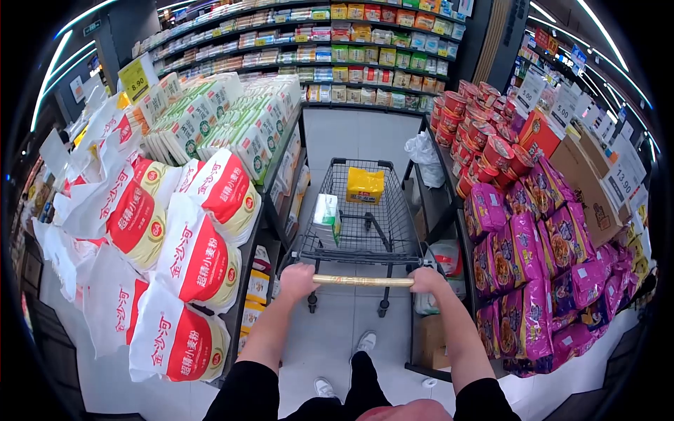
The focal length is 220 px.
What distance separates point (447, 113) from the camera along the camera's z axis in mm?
924

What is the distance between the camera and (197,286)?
0.449 m

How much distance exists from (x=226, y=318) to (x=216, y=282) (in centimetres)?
19.1

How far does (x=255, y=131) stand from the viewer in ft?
2.601

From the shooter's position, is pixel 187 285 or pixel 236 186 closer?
pixel 187 285

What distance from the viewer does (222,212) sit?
1.993ft

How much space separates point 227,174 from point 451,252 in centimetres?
109.7

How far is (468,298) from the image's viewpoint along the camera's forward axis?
67.7cm

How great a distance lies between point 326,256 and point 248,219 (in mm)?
376

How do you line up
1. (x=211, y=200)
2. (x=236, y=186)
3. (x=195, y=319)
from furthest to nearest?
1. (x=236, y=186)
2. (x=211, y=200)
3. (x=195, y=319)

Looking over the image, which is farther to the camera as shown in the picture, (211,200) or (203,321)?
(211,200)

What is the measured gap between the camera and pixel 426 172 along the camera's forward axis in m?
1.374

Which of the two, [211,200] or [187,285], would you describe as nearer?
[187,285]

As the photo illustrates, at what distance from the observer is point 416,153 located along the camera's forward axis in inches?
51.72

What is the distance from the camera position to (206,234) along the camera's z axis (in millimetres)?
519

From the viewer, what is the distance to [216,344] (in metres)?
0.459

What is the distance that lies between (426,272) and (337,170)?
0.888 meters

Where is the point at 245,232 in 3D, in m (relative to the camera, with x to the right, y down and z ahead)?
(-0.337, 0.080, 0.739)

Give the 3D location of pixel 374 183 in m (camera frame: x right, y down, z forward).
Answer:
(0.212, -0.154, 1.199)

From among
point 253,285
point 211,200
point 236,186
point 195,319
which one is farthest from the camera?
point 253,285

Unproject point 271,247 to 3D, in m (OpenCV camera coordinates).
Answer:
(-0.362, 0.206, 1.153)

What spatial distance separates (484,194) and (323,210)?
685mm

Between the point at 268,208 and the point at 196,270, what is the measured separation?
53.3 centimetres
